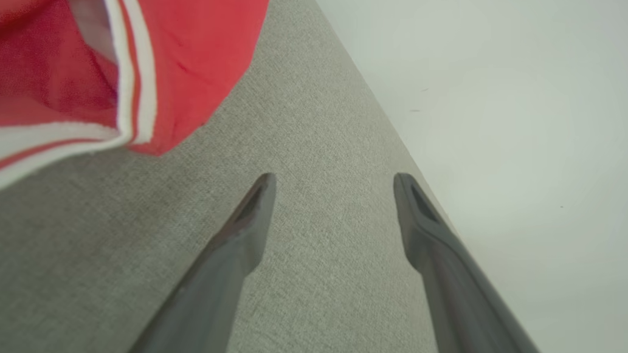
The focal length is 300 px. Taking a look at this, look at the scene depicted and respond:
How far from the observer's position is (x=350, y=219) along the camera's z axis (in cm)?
22.2

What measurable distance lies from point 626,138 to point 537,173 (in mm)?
165

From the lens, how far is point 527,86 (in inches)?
19.53

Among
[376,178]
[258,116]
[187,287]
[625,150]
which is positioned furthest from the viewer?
[625,150]

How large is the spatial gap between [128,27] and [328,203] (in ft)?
0.506

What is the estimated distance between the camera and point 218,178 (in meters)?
0.149

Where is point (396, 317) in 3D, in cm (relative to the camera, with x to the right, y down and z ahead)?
(6.4, 10.9, 23.6)

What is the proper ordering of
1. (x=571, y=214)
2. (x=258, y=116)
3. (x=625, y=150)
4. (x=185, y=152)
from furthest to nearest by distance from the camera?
(x=571, y=214), (x=625, y=150), (x=258, y=116), (x=185, y=152)

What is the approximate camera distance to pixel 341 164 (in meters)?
0.236

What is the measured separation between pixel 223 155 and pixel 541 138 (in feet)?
2.100

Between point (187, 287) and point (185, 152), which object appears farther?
point (185, 152)

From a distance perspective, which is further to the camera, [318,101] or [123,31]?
[318,101]

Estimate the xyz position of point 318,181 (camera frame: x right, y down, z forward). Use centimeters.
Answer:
(0.3, 0.4, 20.6)

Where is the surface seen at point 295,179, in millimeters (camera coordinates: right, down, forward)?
(-11, 2, 189)

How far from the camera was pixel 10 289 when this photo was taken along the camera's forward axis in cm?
9.4

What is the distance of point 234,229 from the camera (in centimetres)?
8.1

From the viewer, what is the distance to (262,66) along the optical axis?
19.5 cm

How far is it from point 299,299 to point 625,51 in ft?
2.069

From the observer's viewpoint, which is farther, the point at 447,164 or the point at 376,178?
the point at 447,164

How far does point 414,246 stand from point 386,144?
26.5 centimetres

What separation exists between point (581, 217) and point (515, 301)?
37.7 cm

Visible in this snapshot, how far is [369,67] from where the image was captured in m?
0.547

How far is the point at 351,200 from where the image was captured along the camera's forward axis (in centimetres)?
23.1
